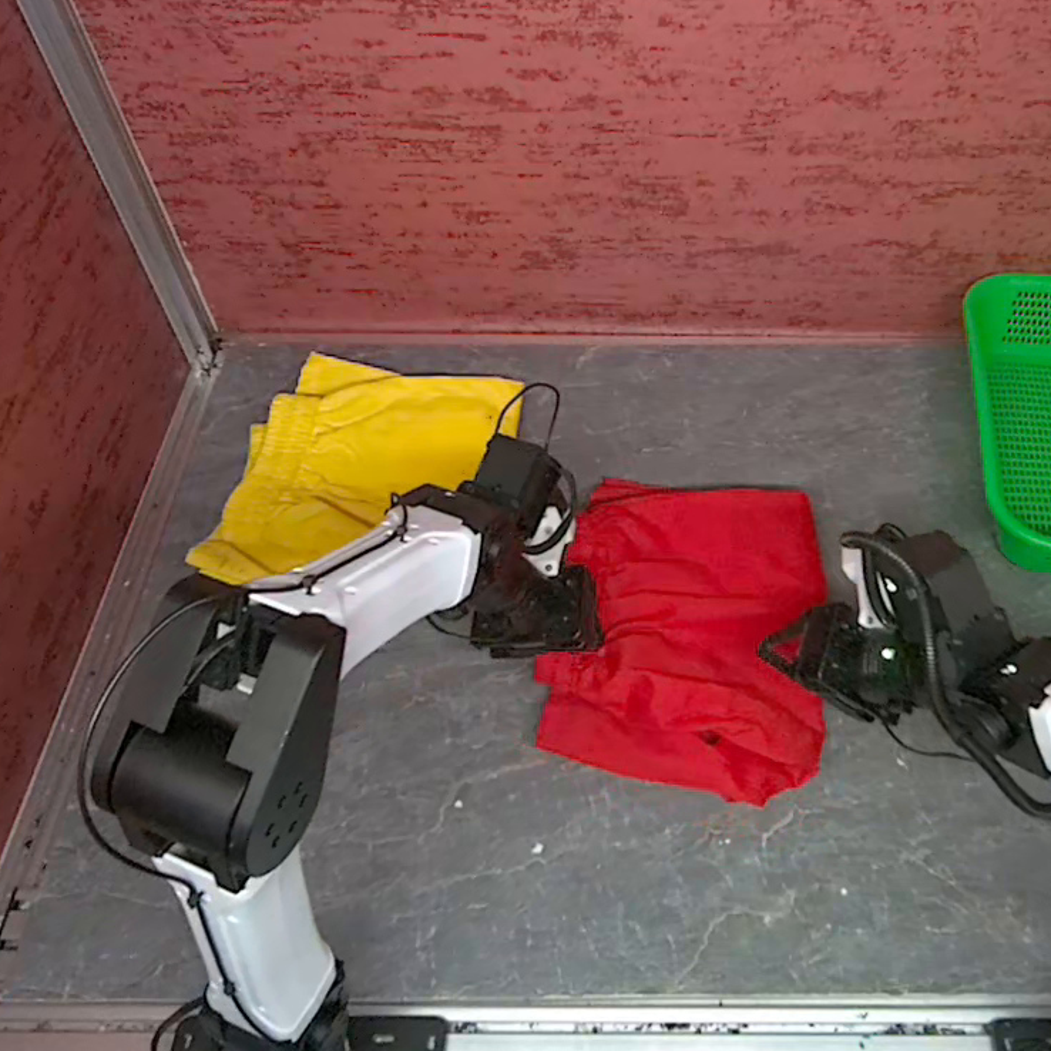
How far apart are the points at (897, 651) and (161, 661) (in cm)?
49.2
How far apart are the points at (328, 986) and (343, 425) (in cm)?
58.5
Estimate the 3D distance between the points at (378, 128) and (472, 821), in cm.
67.2
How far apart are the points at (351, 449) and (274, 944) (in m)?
0.579
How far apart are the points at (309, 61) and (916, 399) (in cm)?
73.9
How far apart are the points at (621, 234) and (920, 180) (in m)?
0.327
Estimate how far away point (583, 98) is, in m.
1.018
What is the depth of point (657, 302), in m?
1.232
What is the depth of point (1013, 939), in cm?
82.4
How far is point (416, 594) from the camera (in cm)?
63.3
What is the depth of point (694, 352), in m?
1.234
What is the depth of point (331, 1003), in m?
0.666
